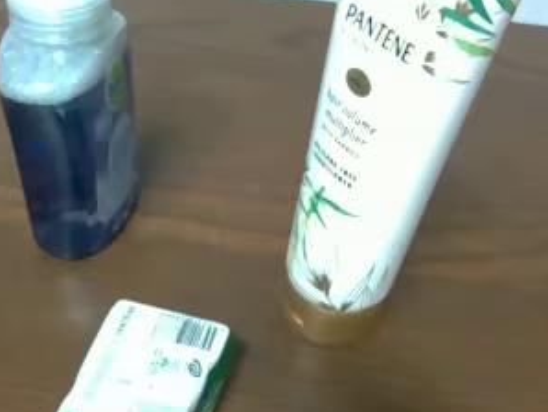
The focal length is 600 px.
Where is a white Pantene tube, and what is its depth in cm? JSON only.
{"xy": [423, 17], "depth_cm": 16.5}
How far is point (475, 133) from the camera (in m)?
0.408
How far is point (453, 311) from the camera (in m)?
0.296
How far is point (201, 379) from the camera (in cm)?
22.3
